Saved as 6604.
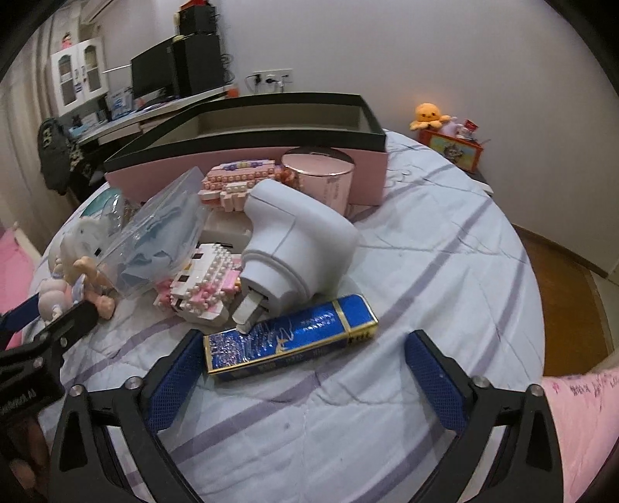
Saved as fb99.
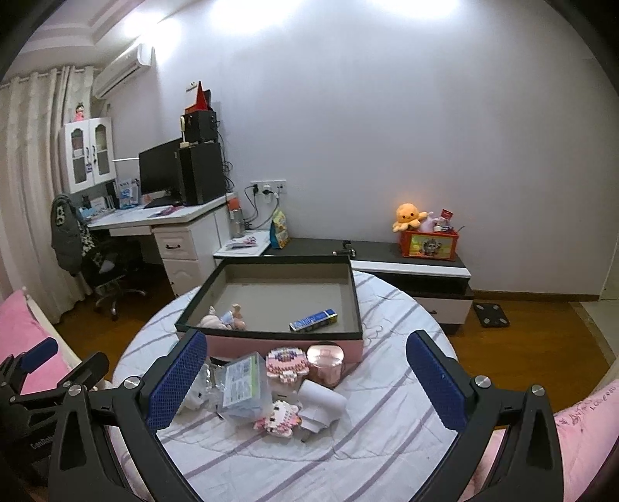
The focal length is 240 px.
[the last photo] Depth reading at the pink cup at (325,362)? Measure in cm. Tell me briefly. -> Roughly 26.6 centimetres from the viewpoint.
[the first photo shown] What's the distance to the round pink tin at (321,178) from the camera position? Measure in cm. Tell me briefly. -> Its depth is about 12.6 centimetres.
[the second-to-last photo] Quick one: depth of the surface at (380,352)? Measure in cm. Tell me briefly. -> About 10.1 centimetres from the camera.
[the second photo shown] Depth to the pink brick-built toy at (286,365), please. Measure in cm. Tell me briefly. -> Looks like 26.6 centimetres.
